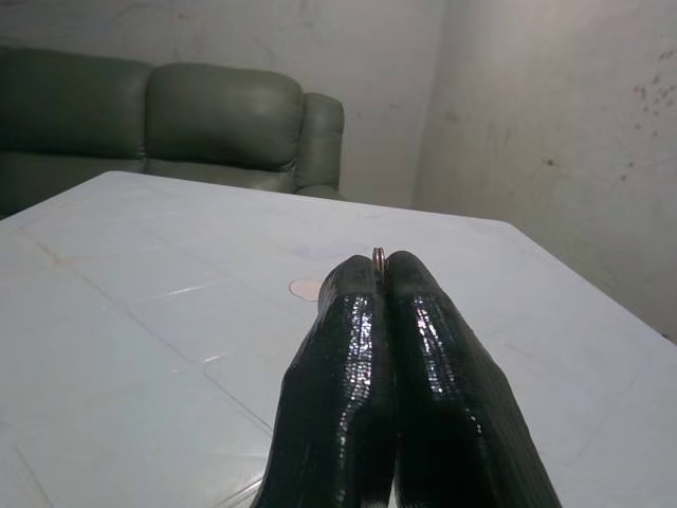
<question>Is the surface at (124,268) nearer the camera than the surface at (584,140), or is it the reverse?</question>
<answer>surface at (124,268)</answer>
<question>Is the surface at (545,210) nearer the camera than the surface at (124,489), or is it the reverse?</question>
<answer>surface at (124,489)</answer>
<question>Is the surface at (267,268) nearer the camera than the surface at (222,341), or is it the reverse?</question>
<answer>surface at (222,341)</answer>
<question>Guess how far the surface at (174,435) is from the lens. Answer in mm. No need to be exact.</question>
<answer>262</answer>
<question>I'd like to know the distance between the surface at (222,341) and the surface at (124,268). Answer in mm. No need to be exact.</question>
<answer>172</answer>
